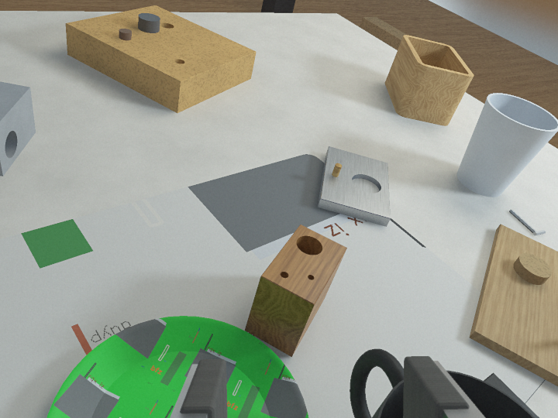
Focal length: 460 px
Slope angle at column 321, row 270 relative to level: 0°
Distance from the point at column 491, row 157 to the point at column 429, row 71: 18 cm
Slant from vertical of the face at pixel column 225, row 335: 63°
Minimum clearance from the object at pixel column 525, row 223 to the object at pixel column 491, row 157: 3 cm
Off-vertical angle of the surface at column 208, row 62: 90°
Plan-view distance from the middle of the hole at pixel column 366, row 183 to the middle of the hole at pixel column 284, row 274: 23 cm
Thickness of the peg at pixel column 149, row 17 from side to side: 3 cm
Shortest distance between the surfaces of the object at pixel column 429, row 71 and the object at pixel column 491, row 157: 10 cm
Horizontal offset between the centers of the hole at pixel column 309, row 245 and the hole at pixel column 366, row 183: 19 cm
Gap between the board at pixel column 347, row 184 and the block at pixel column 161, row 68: 17 cm
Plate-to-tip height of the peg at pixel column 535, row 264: 1 cm
